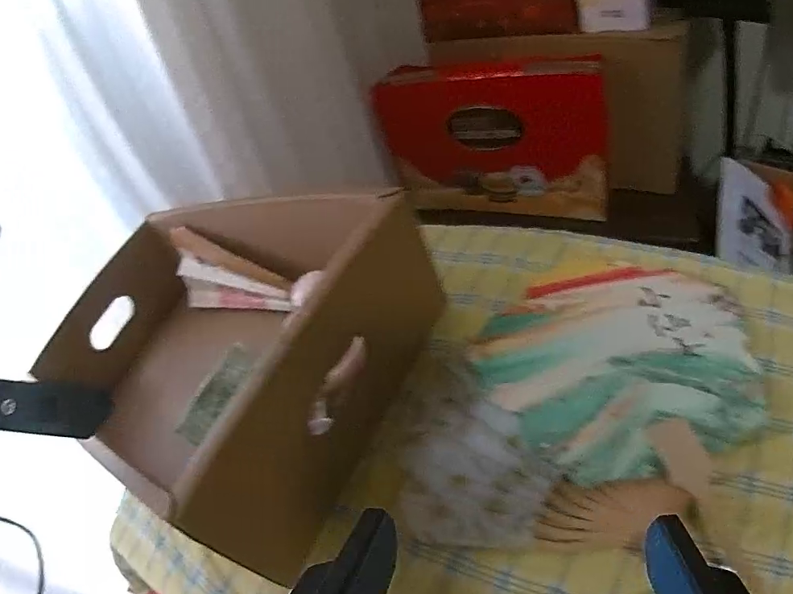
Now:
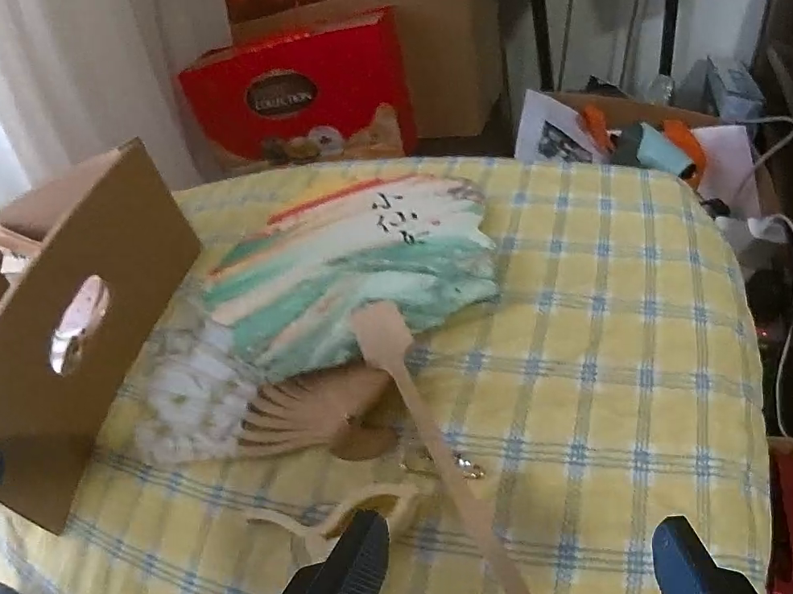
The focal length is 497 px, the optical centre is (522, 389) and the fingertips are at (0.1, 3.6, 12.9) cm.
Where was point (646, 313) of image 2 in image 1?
out of view
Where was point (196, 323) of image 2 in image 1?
[464, 396]
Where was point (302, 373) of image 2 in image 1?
[607, 481]
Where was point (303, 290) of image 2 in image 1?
[591, 388]
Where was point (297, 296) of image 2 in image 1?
[585, 394]
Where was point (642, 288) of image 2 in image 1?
out of view
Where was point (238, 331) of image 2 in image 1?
[527, 421]
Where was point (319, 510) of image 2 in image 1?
out of view
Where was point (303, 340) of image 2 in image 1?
[603, 446]
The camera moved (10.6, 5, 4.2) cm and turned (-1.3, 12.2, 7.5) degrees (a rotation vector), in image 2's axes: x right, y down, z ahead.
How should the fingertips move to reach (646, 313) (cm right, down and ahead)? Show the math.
Match in image 1: out of view, so can't triangulate
Estimated depth ≈ 26.8 cm
Right of the camera ≈ 6.9 cm
Down from the camera ≈ -4.2 cm
From the fingertips = (right, down, depth) - fingertips = (6.9, -4.2, 26.8) - (0.1, 3.6, 12.9) = (6.8, -7.8, 13.9) cm
Between the fingers? no
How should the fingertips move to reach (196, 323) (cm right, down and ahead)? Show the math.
Match in image 1: (464, 396)
Lens distortion: too large to triangulate
Estimated depth ≈ 27.2 cm
Right of the camera ≈ -21.3 cm
Down from the camera ≈ -4.4 cm
From the fingertips = (right, down, depth) - fingertips = (-21.3, -4.4, 27.2) - (0.1, 3.6, 12.9) = (-21.4, -8.0, 14.3) cm
Between the fingers? no
